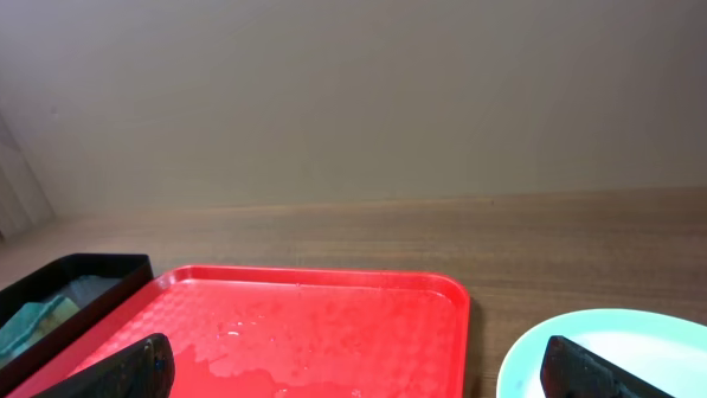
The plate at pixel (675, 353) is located 303 mm from the end effector's fingertips.
